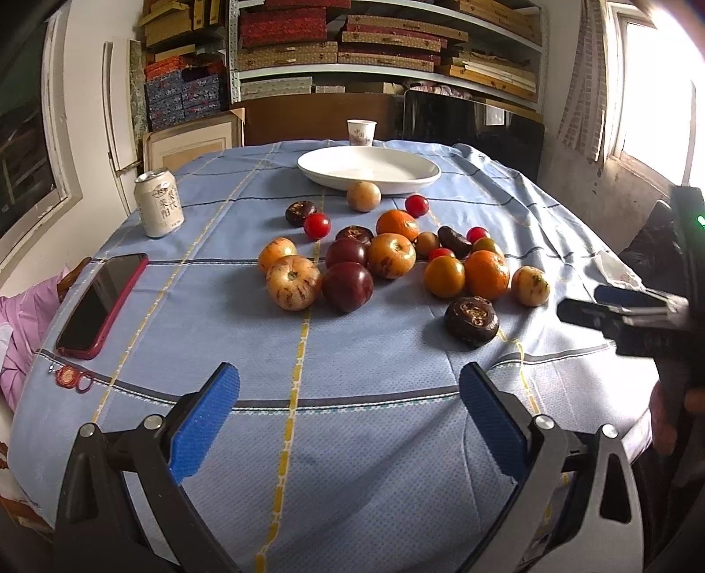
Operator: Say how much deeper the drink can at pixel (x=159, y=203) sits than the dark plum at pixel (x=347, y=287).
Robot: Roughly 0.08 m.
Operator: Tell me the distance from the camera to the blue tablecloth at pixel (x=375, y=441).
Robot: The blue tablecloth at pixel (x=375, y=441) sits about 0.13 m away.
Operator: How much extra distance from the camera does the striped pale fruit at pixel (x=293, y=282) have compared with the spot at pixel (x=318, y=522)?
Robot: 0.12 m more distance.
Operator: Compare the depth of the paper cup at pixel (x=361, y=131) and the spot at pixel (x=402, y=471). Which is farther?
Robot: The paper cup at pixel (x=361, y=131) is the farther one.
Operator: Next: the spot at pixel (x=265, y=439) or the empty white plate at pixel (x=369, y=170), which is closer to the camera?
Robot: It looks like the spot at pixel (x=265, y=439) is nearer.
